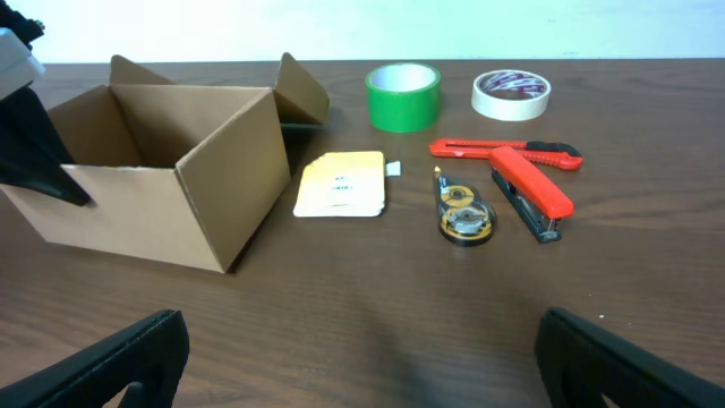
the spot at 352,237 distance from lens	0.32 meters
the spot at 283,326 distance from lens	0.26 meters
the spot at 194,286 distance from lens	0.29 meters
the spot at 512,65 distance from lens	0.54 meters
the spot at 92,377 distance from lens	0.06 meters
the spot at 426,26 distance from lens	0.56 meters
